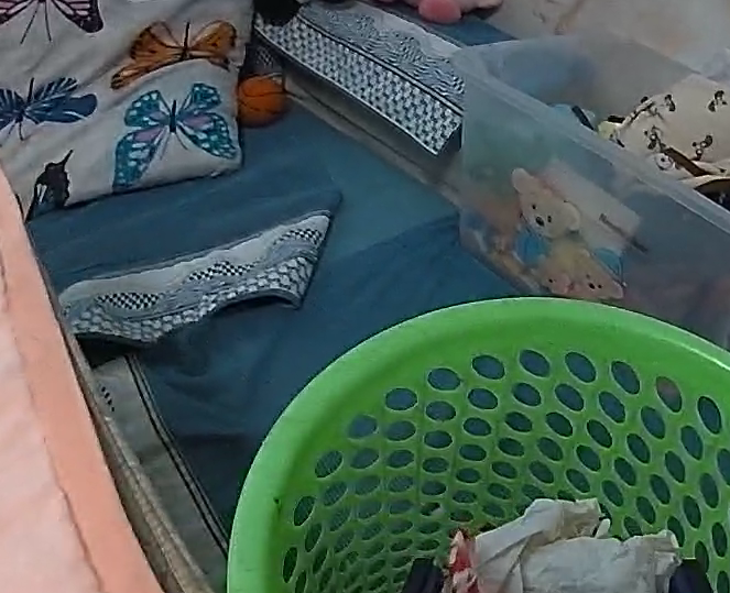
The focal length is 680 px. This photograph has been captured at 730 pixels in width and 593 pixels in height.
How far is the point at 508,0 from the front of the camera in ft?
3.388

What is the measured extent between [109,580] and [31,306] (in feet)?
0.537

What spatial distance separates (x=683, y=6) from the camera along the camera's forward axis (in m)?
0.777

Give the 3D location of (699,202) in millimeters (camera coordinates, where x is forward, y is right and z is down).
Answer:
(514, 272, -86)

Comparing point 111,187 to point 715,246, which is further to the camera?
point 111,187

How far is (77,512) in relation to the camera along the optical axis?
226 millimetres

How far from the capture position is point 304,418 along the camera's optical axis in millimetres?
250

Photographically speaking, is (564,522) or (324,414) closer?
(564,522)

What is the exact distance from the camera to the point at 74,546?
215 millimetres

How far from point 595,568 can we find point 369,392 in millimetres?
178

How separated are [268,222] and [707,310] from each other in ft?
1.846

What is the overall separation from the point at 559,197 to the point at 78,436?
56.4cm

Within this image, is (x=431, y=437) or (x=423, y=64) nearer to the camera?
(x=431, y=437)

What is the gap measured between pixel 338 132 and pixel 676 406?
913mm

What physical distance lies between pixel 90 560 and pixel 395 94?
2.796 ft

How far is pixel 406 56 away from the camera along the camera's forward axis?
0.963 meters

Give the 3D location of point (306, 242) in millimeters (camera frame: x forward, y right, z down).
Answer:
(844, -74, -67)

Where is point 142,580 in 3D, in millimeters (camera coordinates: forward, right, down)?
(207, -80, 90)

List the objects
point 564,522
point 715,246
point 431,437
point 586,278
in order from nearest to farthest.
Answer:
point 564,522, point 431,437, point 715,246, point 586,278

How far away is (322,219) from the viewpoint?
891mm

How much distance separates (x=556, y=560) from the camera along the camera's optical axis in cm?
10.2

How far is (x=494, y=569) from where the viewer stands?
0.102 m

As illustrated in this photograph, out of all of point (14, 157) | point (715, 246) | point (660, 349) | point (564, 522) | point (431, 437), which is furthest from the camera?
point (14, 157)
